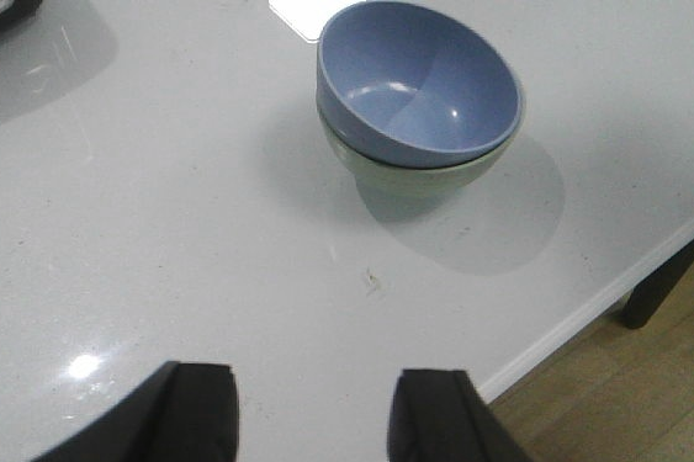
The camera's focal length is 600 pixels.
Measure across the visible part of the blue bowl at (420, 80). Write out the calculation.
True size ≈ 13.2 cm
Edges: (318, 75), (520, 97)
Size in the image = √((520 - 318)² + (97 - 75)²) = 203 px
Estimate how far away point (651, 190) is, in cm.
41.6
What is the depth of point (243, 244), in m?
0.407
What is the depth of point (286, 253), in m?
0.401
